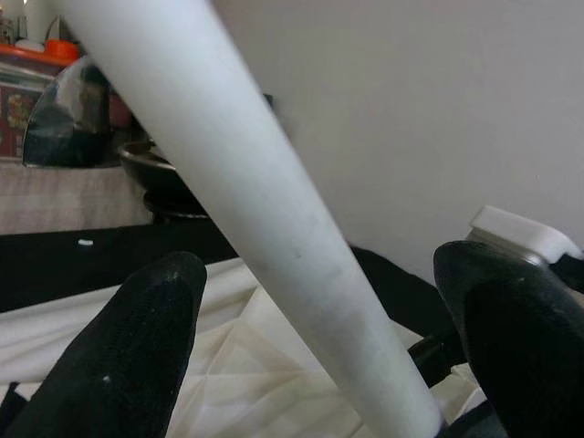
The 3D distance between the surface at (290, 272) and the surface at (34, 185) comes to 100 centimeters.
The 3D distance between the surface at (314, 308) and the surface at (19, 138) comes to 102 centimeters.
The 3D distance between the surface at (531, 359) and the surface at (235, 209) comes to 8 centimeters.
The distance from the camera to the surface at (19, 138) is 87 centimeters.
The surface at (235, 209) sits deeper in the scene than the surface at (82, 367), by 5 centimeters.
The depth of the surface at (34, 185) is 89 centimeters.
The camera is separated from the surface at (290, 272) by 11 centimeters.
